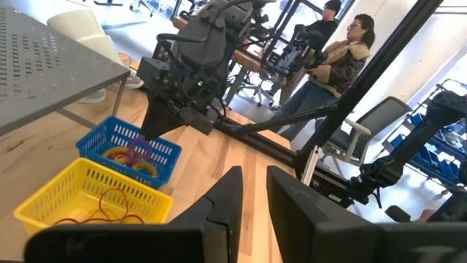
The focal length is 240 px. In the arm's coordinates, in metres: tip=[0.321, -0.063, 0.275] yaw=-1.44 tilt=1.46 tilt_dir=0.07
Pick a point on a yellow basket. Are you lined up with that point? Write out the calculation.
Yellow basket: pixel (67, 198)
Where the gripper would land if lowered straight down: below the image
Offset right in the image ≈ -0.142 m
Offset up in the image ≈ 0.168 m
Image right, in the arm's axes = (cos(yaw), sin(yaw)) = (cos(-1.44), sin(-1.44)) = (0.130, -0.991)
Image up, in the arm's axes = (-sin(yaw), cos(yaw)) = (0.991, 0.130)
Move = offset right × image right + offset up × image up = -0.142 × (0.130, -0.991) + 0.168 × (0.991, 0.130) = (0.148, 0.163) m
Goal = tip + move = (0.321, -0.063) + (0.148, 0.163) = (0.469, 0.100) m
Distance to move = √(0.148² + 0.163²) = 0.220 m
Lined up (within 0.02 m)? 0.220 ≥ 0.02, so no
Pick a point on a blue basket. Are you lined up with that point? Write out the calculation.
Blue basket: pixel (115, 134)
Where the gripper would land if lowered straight down: below the image
Offset right in the image ≈ -0.148 m
Offset up in the image ≈ 0.323 m
Image right, in the arm's axes = (cos(yaw), sin(yaw)) = (cos(-1.44), sin(-1.44)) = (0.130, -0.991)
Image up, in the arm's axes = (-sin(yaw), cos(yaw)) = (0.991, 0.130)
Move = offset right × image right + offset up × image up = -0.148 × (0.130, -0.991) + 0.323 × (0.991, 0.130) = (0.301, 0.189) m
Goal = tip + move = (0.321, -0.063) + (0.301, 0.189) = (0.622, 0.126) m
Distance to move = √(0.301² + 0.189²) = 0.355 m
Lined up (within 0.02 m)? 0.355 ≥ 0.02, so no
